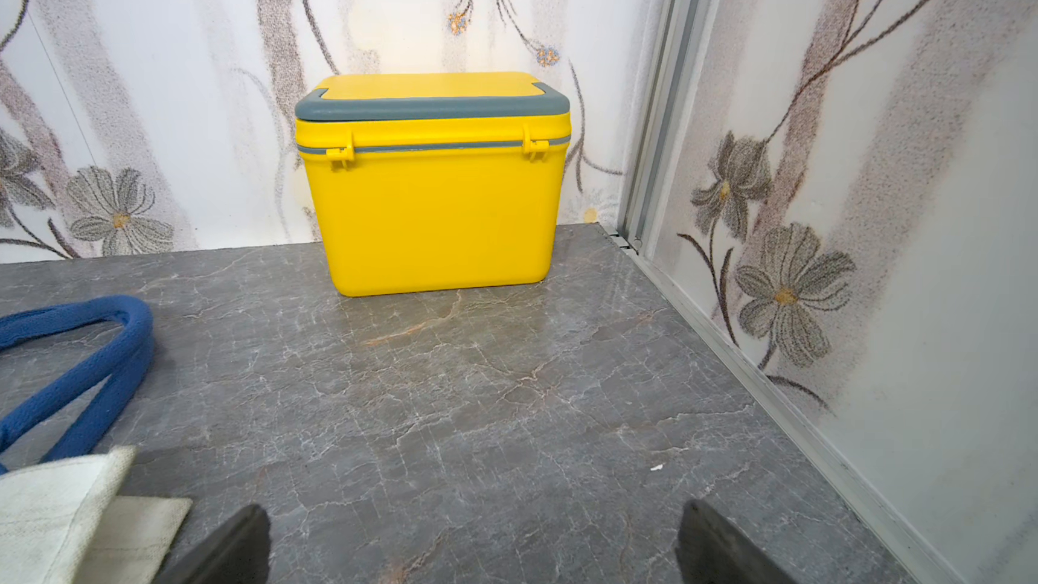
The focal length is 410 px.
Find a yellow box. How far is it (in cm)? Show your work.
Pixel: (432, 156)
Edges: (311, 186), (561, 181)
Size in the image = sqrt((561 - 311)^2 + (186 - 181)^2) = 250 px
Physical size ≈ 20.3 cm
Distance from the camera = focal length * physical size / size in the image = 410 * 20.3 / 250 = 33.3 cm
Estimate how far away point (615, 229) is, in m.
0.524
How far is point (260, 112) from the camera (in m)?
0.426
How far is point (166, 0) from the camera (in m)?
0.373
